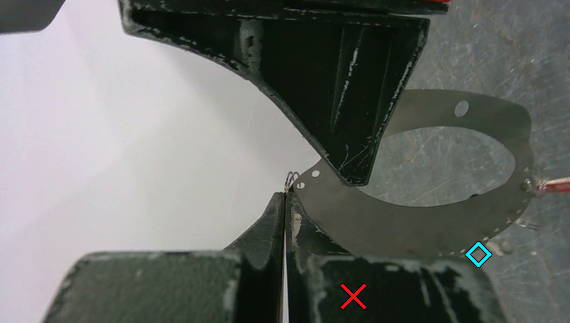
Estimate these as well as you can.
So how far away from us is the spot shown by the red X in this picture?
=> 3.1 centimeters
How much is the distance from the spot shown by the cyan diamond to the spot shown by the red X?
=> 43.1 centimeters
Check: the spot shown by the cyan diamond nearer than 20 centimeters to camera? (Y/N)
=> N
